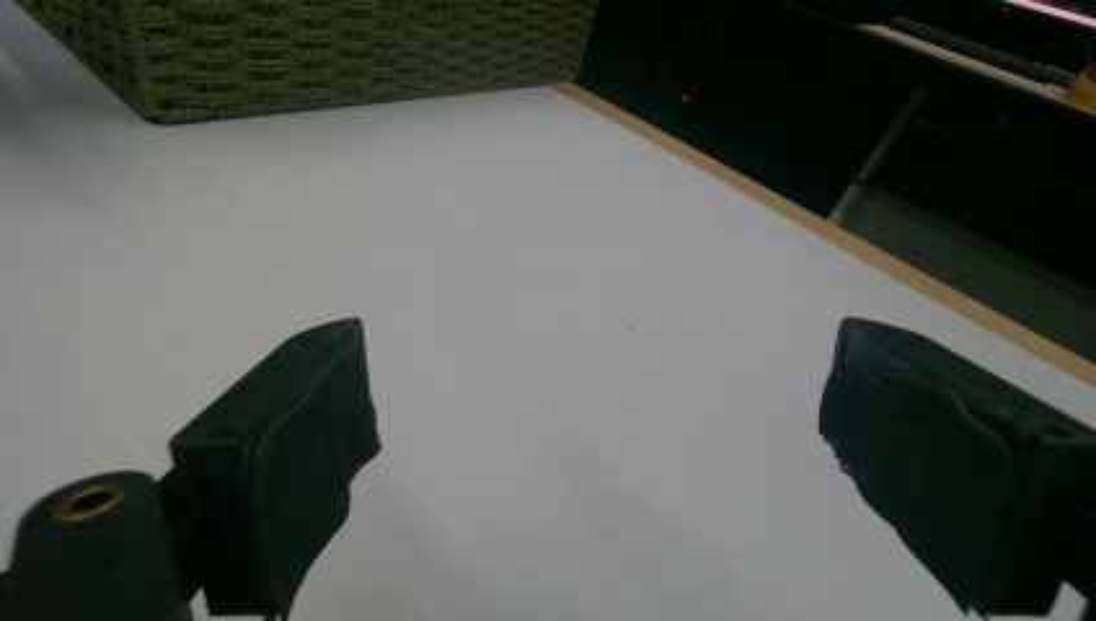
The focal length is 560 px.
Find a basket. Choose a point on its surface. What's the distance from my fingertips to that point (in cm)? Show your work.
Where the fingertips would meet: at (591, 353), depth ~ 11.2 cm
Basket: at (321, 50), depth ~ 34.1 cm
Forward = object depth - fingertip depth = 34.1 - 11.2 = 22.9 cm
Right of the fingertips ~ -14.6 cm
Down from the fingertips ~ -16.8 cm
Total distance = sqrt(forward**2 + right**2 + down**2) = sqrt(22.9**2 + (-14.6)**2 + (-16.8)**2) = 31.9 cm
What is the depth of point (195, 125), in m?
0.31
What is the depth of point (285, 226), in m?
0.26
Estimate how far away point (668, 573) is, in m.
0.17
